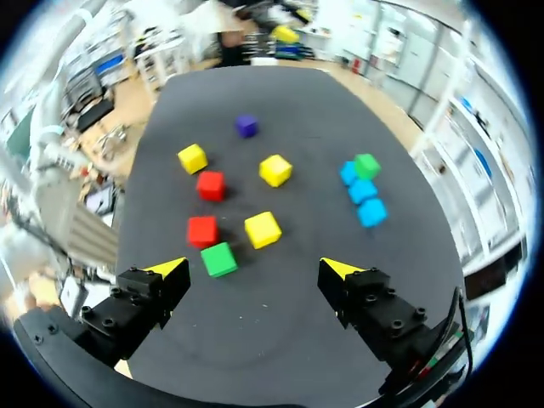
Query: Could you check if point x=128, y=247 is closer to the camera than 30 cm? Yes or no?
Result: Yes.
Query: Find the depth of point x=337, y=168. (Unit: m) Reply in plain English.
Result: From where the picture was taken, point x=337, y=168 is about 0.295 m away.
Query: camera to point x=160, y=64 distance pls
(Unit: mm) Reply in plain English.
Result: Point x=160, y=64 has a depth from the camera of 2066 mm.
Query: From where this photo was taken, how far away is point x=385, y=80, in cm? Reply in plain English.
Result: Relative to the camera, point x=385, y=80 sits at a depth of 237.2 cm.
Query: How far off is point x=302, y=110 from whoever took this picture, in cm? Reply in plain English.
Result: Point x=302, y=110 is at a depth of 39.1 cm.
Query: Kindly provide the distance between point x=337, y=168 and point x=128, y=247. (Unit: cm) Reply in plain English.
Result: From point x=337, y=168 to point x=128, y=247 it is 36.0 cm.
